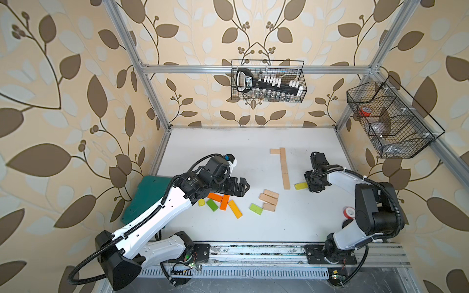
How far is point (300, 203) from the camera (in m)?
0.90
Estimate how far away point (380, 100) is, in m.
0.85
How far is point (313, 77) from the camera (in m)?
0.99
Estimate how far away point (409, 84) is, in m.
0.75
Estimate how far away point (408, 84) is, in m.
0.74
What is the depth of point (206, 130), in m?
1.22
